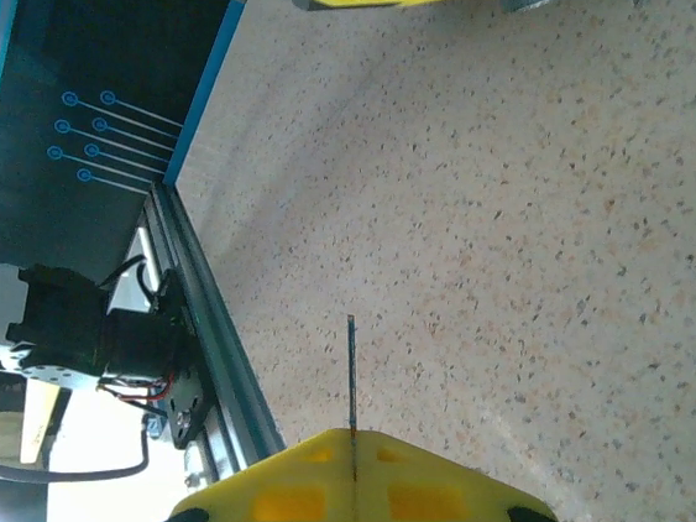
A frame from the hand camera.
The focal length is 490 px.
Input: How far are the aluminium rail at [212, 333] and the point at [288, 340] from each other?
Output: around 12.3 centimeters
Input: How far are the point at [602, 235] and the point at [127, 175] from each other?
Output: around 65.5 centimeters
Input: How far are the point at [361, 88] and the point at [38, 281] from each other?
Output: around 28.5 centimeters
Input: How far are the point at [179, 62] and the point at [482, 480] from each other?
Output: around 68.1 centimeters
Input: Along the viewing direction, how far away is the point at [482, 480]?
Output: around 7.0 centimeters
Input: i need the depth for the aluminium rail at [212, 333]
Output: around 41.7 centimeters
